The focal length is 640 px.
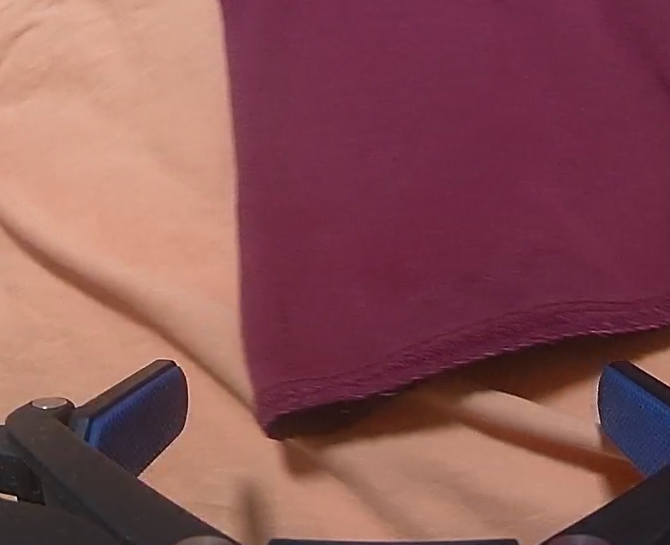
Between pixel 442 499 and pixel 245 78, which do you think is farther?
pixel 245 78

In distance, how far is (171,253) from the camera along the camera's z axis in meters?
0.24

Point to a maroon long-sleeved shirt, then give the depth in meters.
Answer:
(514, 53), 0.241 meters

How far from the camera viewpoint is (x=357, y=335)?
0.645 ft

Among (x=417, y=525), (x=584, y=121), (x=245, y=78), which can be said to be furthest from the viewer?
(x=245, y=78)

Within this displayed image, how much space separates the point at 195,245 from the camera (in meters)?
0.24

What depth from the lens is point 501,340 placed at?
7.13 inches

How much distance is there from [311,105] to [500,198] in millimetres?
90

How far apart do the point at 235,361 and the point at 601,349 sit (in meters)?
0.12

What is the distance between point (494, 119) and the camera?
0.23 metres

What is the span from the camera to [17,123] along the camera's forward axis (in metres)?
0.32

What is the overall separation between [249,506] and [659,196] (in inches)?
6.50

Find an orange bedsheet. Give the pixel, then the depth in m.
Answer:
(1, 96), 0.332 m

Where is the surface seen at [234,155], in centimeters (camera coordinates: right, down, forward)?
(-4.0, -4.6, 25.4)

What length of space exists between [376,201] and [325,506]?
104 millimetres

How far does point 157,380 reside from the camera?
0.13 meters

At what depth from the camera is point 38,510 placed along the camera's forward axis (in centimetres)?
6.7

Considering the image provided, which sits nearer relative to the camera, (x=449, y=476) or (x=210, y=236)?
(x=449, y=476)

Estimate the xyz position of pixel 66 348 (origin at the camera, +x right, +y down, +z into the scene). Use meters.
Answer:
(-0.104, 0.031, 0.235)
